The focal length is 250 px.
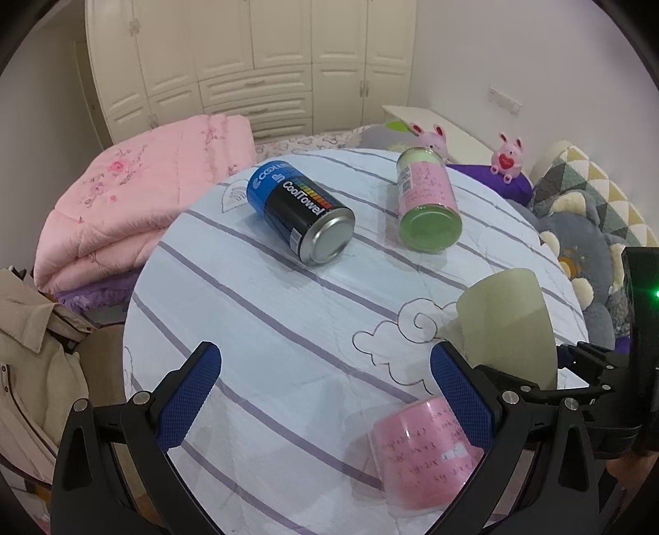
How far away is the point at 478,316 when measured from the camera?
157 millimetres

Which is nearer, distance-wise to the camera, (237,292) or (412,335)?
(412,335)

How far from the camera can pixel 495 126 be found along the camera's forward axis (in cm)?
95.6

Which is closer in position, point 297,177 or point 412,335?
point 412,335

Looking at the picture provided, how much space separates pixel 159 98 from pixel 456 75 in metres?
1.977

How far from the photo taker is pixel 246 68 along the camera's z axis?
1.252 m

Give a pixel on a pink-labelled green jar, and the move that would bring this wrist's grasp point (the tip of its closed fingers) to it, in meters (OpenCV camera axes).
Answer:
(428, 202), offset (0.098, -0.099, 0.086)

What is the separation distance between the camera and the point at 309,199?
0.215 meters

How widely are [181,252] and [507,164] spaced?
3.000 feet

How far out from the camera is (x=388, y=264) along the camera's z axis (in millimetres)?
249

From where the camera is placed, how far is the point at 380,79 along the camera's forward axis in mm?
1503

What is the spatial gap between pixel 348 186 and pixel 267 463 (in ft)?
1.057

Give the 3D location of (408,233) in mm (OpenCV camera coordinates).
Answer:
(86, -38, 245)

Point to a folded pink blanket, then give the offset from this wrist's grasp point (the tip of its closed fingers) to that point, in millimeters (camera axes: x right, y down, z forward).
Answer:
(136, 194), offset (-592, -279, 485)

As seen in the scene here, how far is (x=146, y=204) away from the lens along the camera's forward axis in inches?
23.16

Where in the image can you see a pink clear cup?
[424, 453]

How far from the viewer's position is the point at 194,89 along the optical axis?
4.091ft

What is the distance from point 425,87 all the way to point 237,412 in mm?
2069

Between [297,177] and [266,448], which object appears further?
[297,177]

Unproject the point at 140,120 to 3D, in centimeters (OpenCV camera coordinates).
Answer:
(-134.2, -110.0, 124.2)
